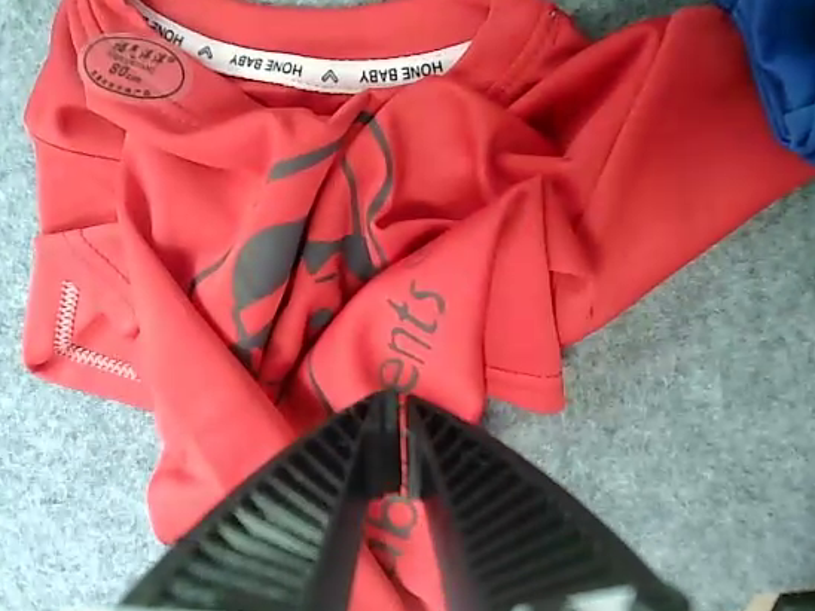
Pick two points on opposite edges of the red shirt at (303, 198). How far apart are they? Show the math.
True size ≈ 24.6 cm
Edge pixels: (31, 290), (743, 50)
Size in the image = √((743 - 31)² + (290 - 50)²) = 751 px
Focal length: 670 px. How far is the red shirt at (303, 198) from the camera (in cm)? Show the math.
Distance from the camera = focal length × true size / size in the image = 670 × 24.6 / 751 = 21.9 cm
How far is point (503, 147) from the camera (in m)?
0.192
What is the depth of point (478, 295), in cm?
18.0
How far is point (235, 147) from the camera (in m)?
0.190
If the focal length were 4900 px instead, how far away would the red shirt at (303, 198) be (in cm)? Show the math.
Distance from the camera = focal length × true size / size in the image = 4900 × 24.6 / 751 = 160.5 cm
